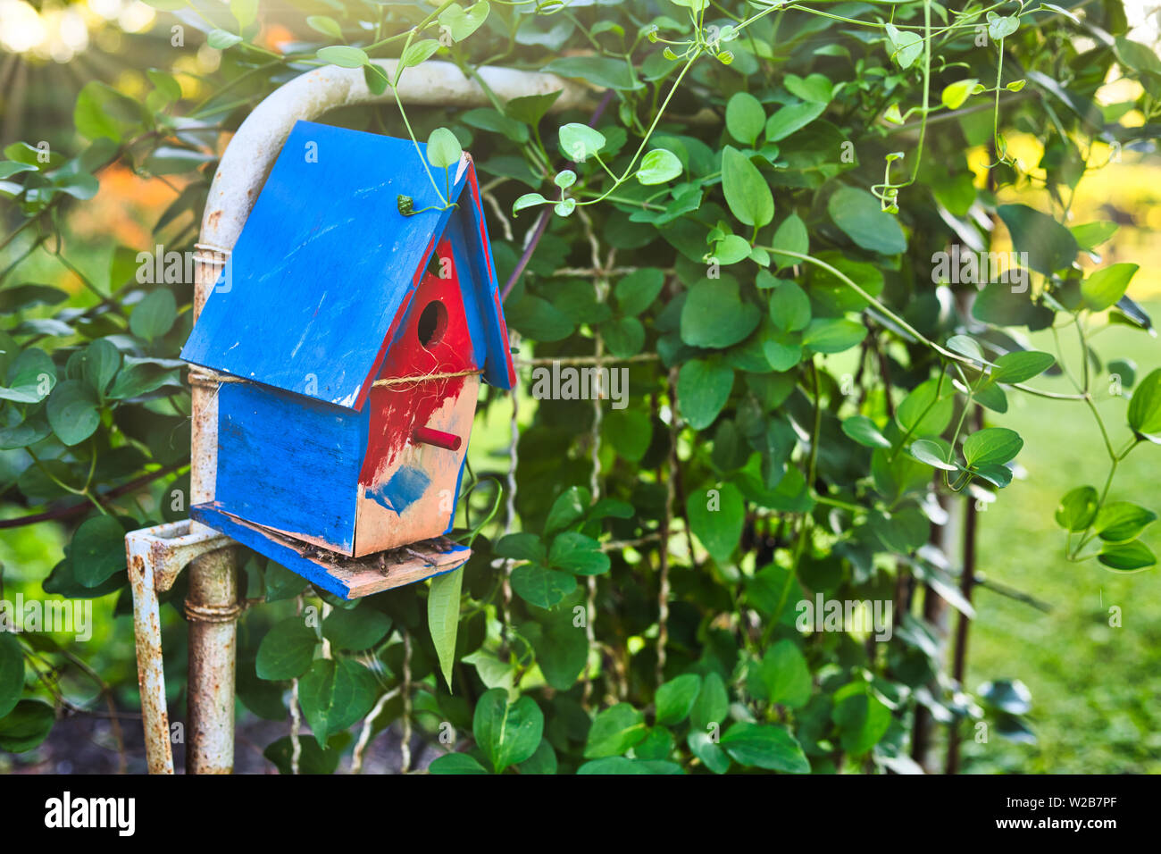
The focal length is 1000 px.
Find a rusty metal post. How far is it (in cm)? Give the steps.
Location: (144, 586)
Opposite edges: (149, 772), (165, 525)
Size in pixels = √((165 − 149)² + (772 − 525)²) = 248 px
True size ≈ 11.4 cm
Distance from the camera = focal length × true size / size in pixels = 1000 × 11.4 / 248 = 46.0 cm
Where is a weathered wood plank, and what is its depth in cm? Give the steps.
Location: (339, 565)
Opposite edges: (190, 514), (463, 565)
Size in pixels = √((463 − 190)² + (565 − 514)²) = 278 px
True size ≈ 12.0 cm
Distance from the camera = focal length × true size / size in pixels = 1000 × 12.0 / 278 = 43.2 cm
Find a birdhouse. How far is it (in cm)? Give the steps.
Location: (352, 359)
Opposite edges: (331, 590), (372, 136)
Size in pixels = √((372 − 331)² + (590 − 136)²) = 456 px
True size ≈ 19.5 cm
Distance from the camera = focal length × true size / size in pixels = 1000 × 19.5 / 456 = 42.8 cm
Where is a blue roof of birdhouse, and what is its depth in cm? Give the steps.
Location: (344, 267)
Opposite edges: (202, 365), (474, 174)
Size in pixels = √((474 − 202)² + (365 − 174)²) = 332 px
True size ≈ 14.1 cm
Distance from the camera = focal length × true size / size in pixels = 1000 × 14.1 / 332 = 42.5 cm
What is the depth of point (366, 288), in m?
0.409
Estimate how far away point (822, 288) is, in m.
0.544
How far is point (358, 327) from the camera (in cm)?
40.3
